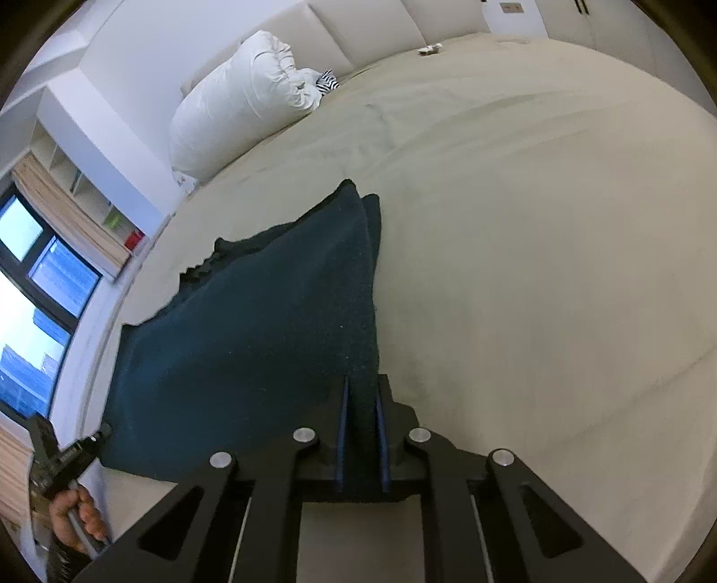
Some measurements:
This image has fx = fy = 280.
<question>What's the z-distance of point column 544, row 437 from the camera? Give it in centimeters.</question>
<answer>Looks like 9.5 centimeters.</answer>
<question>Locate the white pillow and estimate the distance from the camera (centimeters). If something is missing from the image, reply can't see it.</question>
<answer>column 242, row 107, 72.5 centimeters</answer>
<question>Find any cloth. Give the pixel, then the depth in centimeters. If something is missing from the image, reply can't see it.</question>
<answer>column 268, row 340, 17.6 centimeters</answer>
